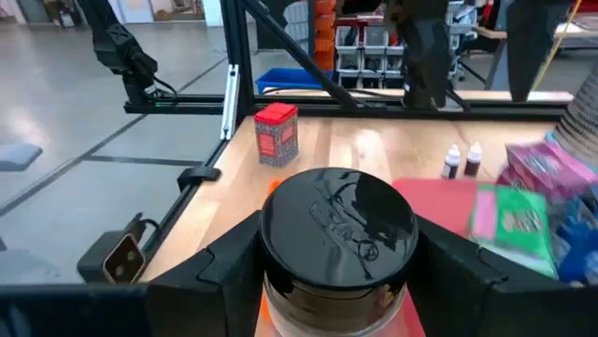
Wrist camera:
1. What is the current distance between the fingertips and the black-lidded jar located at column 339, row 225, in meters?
0.023 meters.
